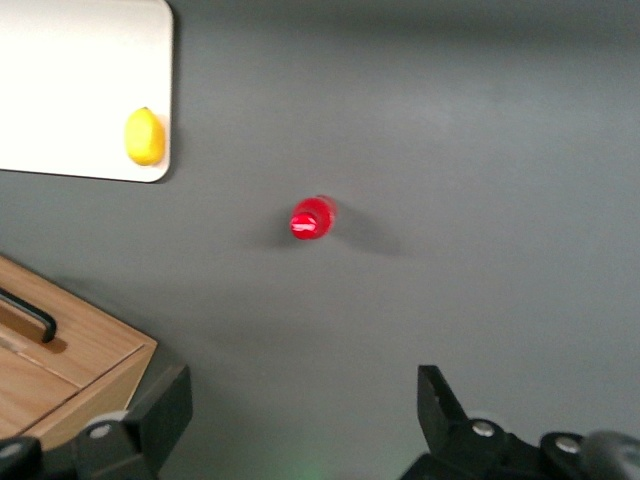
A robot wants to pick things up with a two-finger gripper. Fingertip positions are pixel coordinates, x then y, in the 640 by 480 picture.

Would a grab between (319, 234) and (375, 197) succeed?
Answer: No

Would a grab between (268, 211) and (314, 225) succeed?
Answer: No

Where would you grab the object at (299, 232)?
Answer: [[286, 212], [332, 228]]

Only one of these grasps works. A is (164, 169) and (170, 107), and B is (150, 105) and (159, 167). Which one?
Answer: B

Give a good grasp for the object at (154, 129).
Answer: [[146, 168], [154, 107]]

